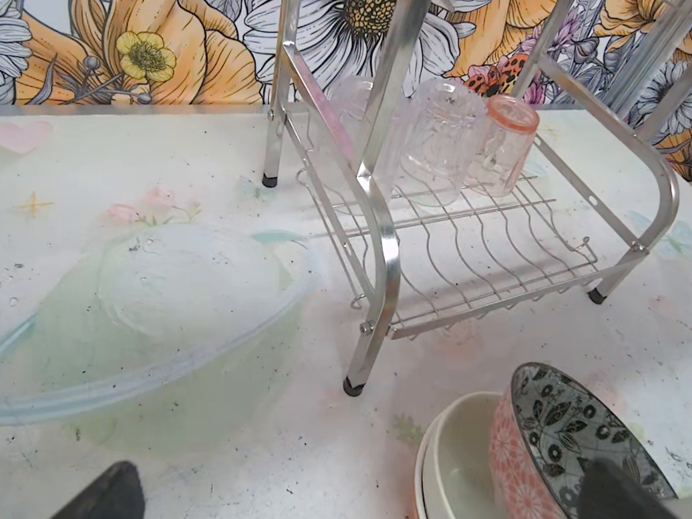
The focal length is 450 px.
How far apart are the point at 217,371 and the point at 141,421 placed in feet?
0.19

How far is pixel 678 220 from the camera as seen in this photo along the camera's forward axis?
25.24 inches

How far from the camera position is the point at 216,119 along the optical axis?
532 millimetres

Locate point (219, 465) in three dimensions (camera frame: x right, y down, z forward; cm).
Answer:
(-8.3, 12.7, 31.2)

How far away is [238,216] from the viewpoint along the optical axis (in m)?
0.45

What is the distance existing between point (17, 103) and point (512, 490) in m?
0.58

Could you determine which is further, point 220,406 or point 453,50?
point 453,50

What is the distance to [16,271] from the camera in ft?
1.19

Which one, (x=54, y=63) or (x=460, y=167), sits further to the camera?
(x=54, y=63)

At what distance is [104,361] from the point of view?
33.6 centimetres

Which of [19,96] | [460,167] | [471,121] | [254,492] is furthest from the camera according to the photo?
[19,96]

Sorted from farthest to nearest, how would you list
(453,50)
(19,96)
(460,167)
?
(453,50) > (19,96) > (460,167)

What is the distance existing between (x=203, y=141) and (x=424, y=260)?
27.2 cm

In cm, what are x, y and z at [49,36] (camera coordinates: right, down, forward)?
(-30.1, -21.4, 46.0)

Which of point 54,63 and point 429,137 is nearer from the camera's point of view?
point 429,137

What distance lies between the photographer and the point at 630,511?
80 mm

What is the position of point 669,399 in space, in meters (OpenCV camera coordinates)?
(0.316, 0.127, 0.433)

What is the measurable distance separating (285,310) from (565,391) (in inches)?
8.83

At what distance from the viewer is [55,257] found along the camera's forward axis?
1.235ft

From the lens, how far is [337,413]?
35.2 cm

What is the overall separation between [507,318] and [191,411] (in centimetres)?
29.9

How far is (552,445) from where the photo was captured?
29.3 cm

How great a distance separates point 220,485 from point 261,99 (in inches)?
17.68
